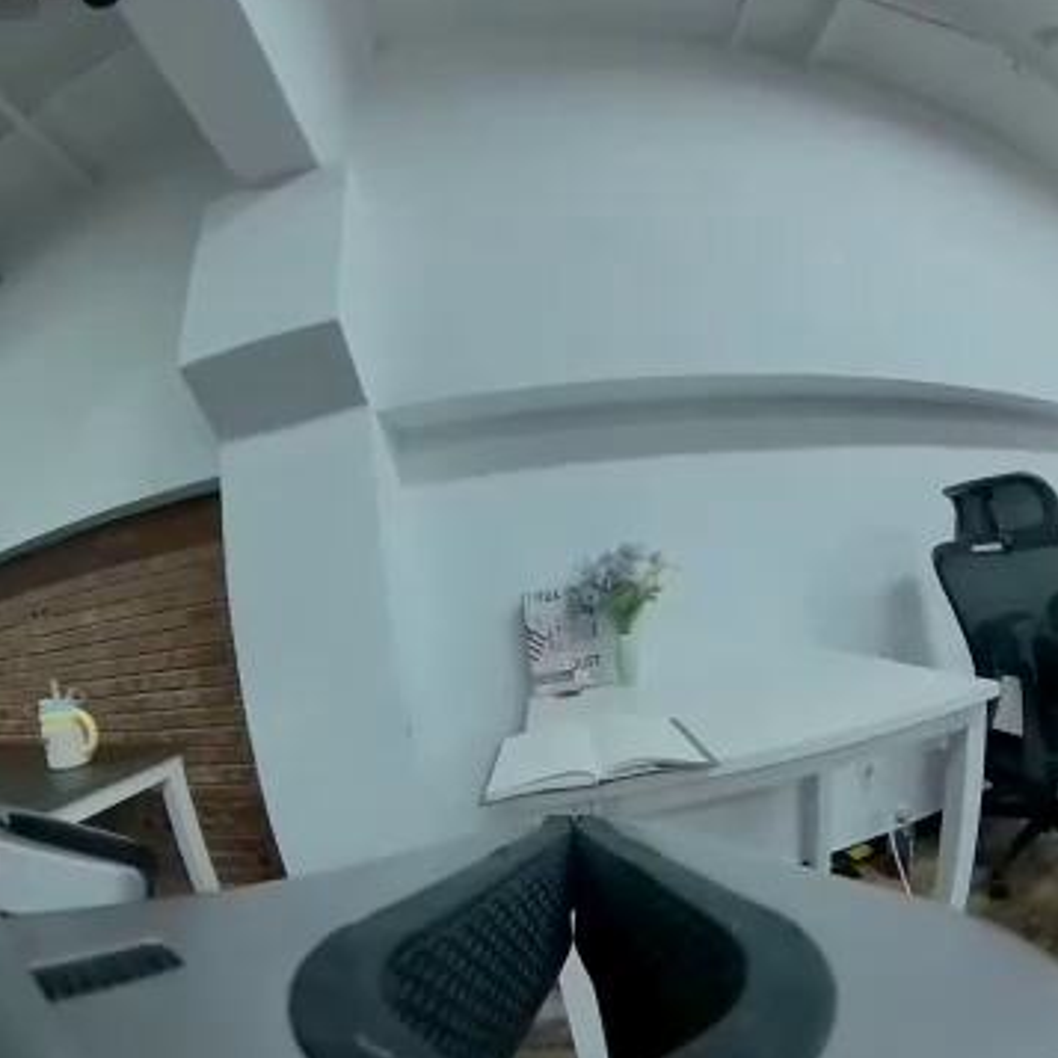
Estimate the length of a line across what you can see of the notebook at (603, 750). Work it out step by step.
Real size: about 29.8 cm
Edge pixels: (494, 768), (693, 737)
Apparent size = sqrt((693 - 494)^2 + (768 - 737)^2) = 201 px
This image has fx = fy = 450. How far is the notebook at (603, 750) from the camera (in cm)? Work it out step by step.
Depth = focal length * real size / apparent size = 450 * 29.8 / 201 = 66.7 cm
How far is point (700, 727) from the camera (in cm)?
68.8
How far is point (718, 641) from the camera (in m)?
1.160
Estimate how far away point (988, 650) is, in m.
1.031
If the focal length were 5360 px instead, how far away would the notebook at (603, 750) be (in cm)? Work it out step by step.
Depth = focal length * real size / apparent size = 5360 * 29.8 / 201 = 794.7 cm
